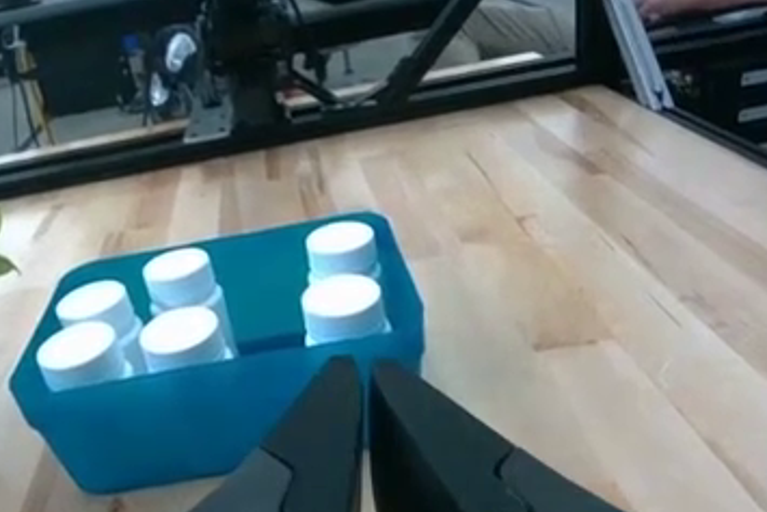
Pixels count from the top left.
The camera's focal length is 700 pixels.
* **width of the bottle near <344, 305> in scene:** 0.034 m
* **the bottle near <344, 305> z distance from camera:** 0.307 m
